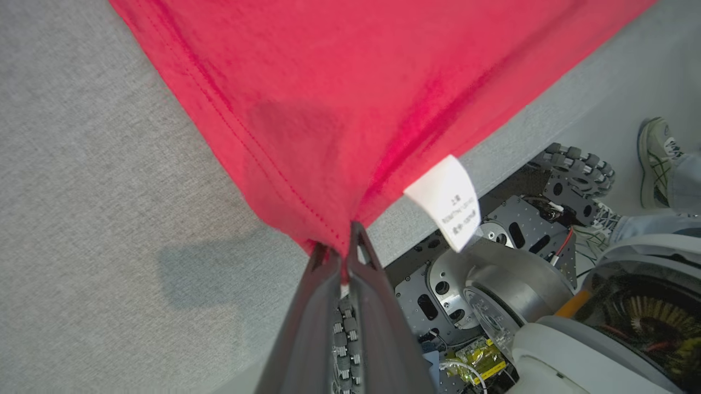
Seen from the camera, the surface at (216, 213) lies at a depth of 164 millimetres.
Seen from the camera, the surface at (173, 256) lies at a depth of 161 millimetres.
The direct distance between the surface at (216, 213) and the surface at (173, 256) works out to 36 millimetres.
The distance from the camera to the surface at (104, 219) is 146 millimetres.
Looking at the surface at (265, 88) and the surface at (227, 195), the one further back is the surface at (227, 195).
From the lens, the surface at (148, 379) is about 169 millimetres away.
